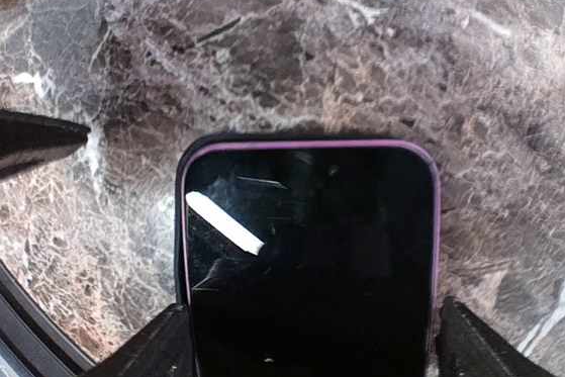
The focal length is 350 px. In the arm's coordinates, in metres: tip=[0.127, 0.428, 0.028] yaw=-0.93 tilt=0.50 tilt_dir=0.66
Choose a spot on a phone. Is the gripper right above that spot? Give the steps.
Phone: at (306, 269)
Where the gripper would land: (315, 321)
Error right in the picture ~ -0.002 m
Error up in the picture ~ 0.018 m
Picture right, in the arm's axes = (cos(yaw), sin(yaw)) = (cos(-0.93), sin(-0.93)) = (0.598, -0.802)
Picture up, in the arm's axes = (-sin(yaw), cos(yaw)) = (0.802, 0.598)
Move = error right * picture right + error up * picture up = -0.002 * (0.598, -0.802) + 0.018 * (0.802, 0.598) = (0.013, 0.012) m
Target = tip + move = (0.127, 0.428) + (0.013, 0.012) = (0.140, 0.440) m
Distance to move = sqrt(0.013**2 + 0.012**2) = 0.018 m
Lined up (within 0.02 m)? 0.018 < 0.02, so yes
